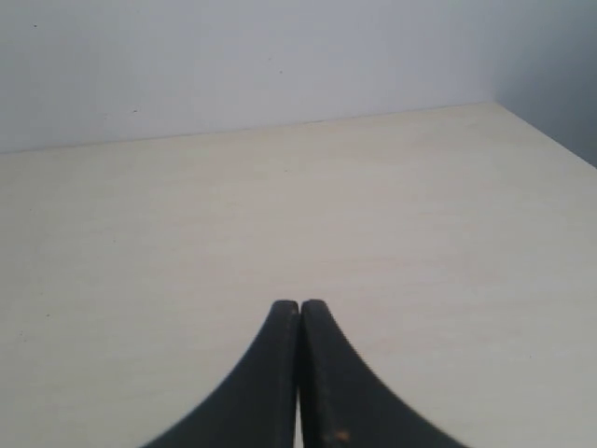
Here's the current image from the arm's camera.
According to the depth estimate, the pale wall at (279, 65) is 653 millimetres from the camera.
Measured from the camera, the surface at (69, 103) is 645 millimetres away.
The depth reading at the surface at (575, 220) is 465 millimetres.
